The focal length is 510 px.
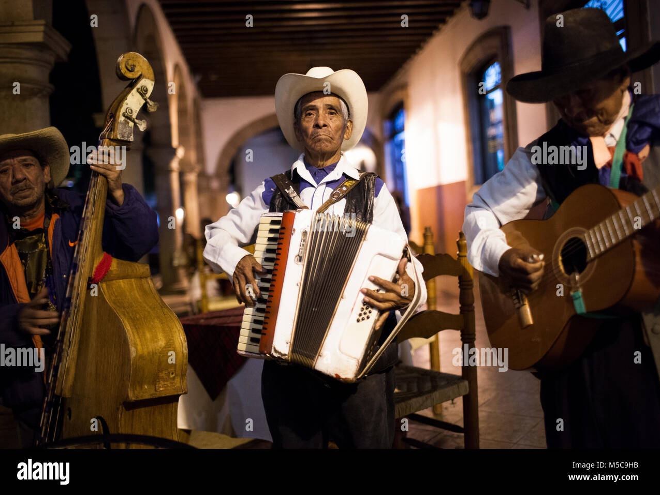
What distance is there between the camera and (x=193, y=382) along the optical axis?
110 inches

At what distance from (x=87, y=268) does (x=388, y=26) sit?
350 inches

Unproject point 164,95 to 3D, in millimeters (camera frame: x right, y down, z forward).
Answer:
(-2781, -2550, 8487)

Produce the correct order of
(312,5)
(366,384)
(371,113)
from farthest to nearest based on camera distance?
(371,113)
(312,5)
(366,384)

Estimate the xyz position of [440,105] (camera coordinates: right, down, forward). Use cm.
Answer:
(214, -275, 985)

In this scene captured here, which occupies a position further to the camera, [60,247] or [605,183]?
[60,247]

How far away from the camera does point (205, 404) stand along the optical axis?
9.15 ft

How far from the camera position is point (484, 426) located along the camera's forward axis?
125 inches

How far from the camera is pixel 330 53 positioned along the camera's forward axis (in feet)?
35.0

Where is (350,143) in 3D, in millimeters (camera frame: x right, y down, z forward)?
(80, -412, 2002)

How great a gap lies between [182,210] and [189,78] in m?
3.13

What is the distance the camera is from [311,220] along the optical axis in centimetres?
157

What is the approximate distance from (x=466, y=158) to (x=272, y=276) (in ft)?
25.2

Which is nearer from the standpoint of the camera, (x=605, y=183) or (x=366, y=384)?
(x=605, y=183)

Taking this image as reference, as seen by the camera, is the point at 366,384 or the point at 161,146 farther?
the point at 161,146

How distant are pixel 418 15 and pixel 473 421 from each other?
8030 millimetres

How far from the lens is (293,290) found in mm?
1570

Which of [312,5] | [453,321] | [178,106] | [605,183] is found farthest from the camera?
[178,106]

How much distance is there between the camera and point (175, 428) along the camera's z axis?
1753 mm

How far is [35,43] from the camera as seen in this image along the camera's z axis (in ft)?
10.9

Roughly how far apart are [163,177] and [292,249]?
8471mm

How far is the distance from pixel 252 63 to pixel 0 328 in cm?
1023

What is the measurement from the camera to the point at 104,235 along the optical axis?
78.4 inches
